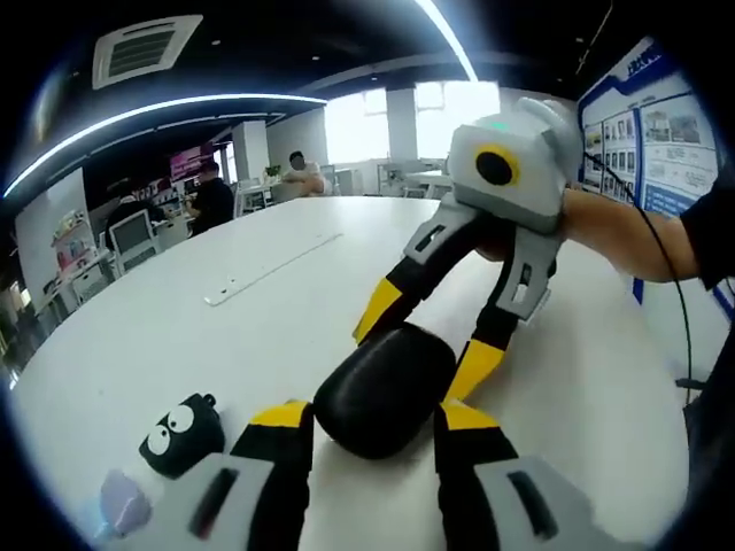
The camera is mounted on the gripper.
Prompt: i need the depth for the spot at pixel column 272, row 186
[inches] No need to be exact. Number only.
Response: 127

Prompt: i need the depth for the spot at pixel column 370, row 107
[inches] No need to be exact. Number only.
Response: 157

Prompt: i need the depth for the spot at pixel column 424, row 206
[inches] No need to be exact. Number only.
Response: 27

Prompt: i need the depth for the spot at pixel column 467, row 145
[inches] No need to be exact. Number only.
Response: 4

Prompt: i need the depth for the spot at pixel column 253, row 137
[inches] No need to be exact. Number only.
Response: 177

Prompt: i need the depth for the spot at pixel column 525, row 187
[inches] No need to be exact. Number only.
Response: 4

